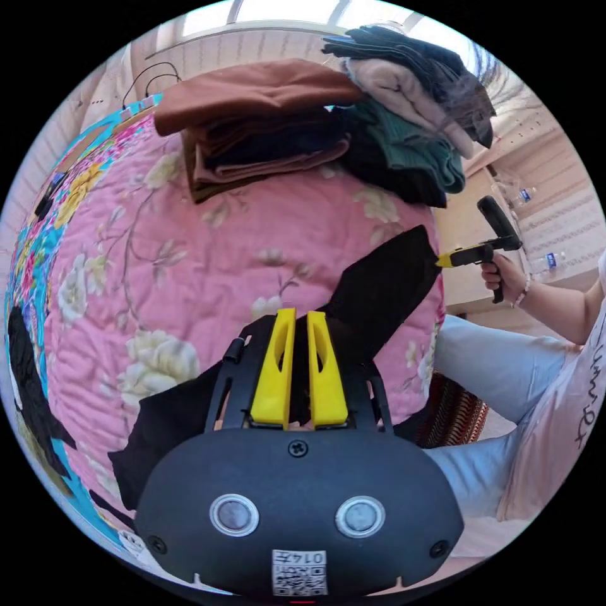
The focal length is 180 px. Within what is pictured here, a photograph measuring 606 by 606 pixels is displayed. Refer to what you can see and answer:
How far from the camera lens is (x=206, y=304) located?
0.223m

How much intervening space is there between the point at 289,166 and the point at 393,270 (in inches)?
10.49

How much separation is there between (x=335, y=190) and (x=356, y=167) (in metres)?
0.075

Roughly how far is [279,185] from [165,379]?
0.361m

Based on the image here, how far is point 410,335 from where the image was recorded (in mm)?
287

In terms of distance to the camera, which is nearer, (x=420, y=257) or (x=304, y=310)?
(x=304, y=310)

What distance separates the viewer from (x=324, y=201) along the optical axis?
0.919 feet

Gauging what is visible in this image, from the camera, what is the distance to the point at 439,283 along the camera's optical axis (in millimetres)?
339

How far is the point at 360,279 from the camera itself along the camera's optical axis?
0.270 meters

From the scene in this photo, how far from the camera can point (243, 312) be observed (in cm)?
23.0

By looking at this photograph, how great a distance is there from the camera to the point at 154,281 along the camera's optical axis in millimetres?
207

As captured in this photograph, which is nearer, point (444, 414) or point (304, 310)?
point (304, 310)

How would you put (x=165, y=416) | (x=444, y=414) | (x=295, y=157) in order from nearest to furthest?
1. (x=165, y=416)
2. (x=295, y=157)
3. (x=444, y=414)

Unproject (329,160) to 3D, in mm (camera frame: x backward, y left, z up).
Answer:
(-267, -42, 283)

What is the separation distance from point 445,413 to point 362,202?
70.8 cm

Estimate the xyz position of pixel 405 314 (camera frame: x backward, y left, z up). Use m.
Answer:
(-0.285, -0.173, -0.008)

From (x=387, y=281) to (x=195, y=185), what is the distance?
374mm

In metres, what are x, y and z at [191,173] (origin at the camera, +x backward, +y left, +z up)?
(-0.228, 0.212, 0.252)

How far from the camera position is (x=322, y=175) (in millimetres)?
287

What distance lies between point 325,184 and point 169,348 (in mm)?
379

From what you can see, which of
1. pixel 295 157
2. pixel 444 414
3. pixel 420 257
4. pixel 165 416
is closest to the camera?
pixel 165 416

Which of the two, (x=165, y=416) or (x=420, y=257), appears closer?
(x=165, y=416)

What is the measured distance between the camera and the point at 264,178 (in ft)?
0.869
